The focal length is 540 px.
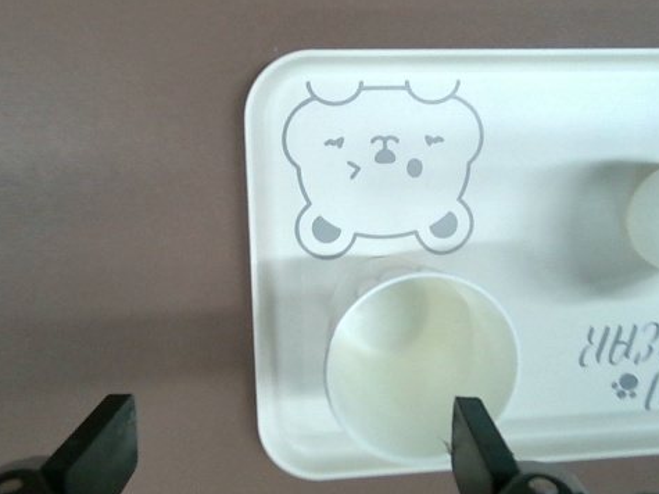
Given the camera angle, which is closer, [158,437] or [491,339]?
[491,339]

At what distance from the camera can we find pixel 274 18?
0.261 meters

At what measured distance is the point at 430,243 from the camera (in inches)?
11.20

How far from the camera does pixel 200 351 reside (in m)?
0.287

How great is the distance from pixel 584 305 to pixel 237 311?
0.623 feet

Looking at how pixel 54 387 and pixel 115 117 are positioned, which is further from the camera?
pixel 54 387

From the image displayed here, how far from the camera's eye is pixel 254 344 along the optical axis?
0.288 meters

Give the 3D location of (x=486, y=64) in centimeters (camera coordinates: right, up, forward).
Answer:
(8.0, 9.3, 27.1)

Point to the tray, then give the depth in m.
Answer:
(545, 133), 0.280 m

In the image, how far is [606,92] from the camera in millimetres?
278

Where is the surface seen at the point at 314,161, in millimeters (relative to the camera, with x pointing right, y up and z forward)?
(-8, 43, 271)

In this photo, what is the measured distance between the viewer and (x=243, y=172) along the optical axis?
0.894ft

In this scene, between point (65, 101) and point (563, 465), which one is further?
point (563, 465)

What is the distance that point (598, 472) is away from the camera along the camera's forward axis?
0.318m

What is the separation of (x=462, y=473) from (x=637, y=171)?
22.1cm

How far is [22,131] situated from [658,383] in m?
0.369

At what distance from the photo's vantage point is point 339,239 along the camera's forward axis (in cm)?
28.0

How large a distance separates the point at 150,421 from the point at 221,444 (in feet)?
0.131
